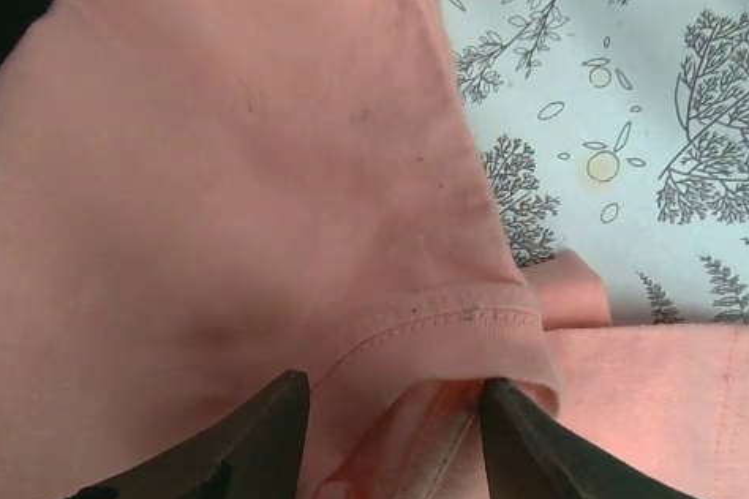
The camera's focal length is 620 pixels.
Q1. Fingertips: closer than 5 centimeters to the cloth @ (168, 215)? (Y/N)
A1. N.

